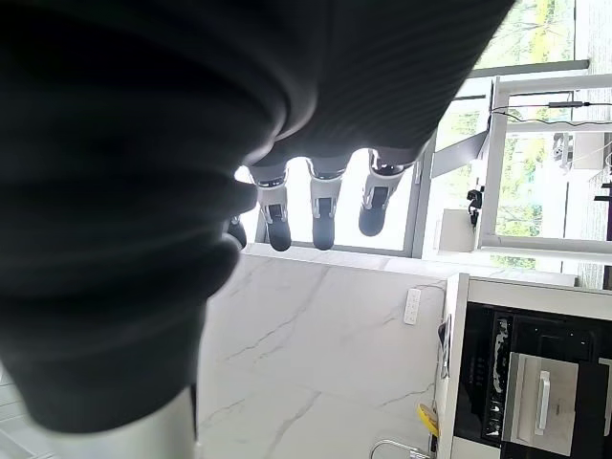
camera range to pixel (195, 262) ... 6.2 cm
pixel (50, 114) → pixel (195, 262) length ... 3.2 cm
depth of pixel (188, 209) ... 5.6 cm
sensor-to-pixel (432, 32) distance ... 6.1 cm
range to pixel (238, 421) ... 135.6 cm
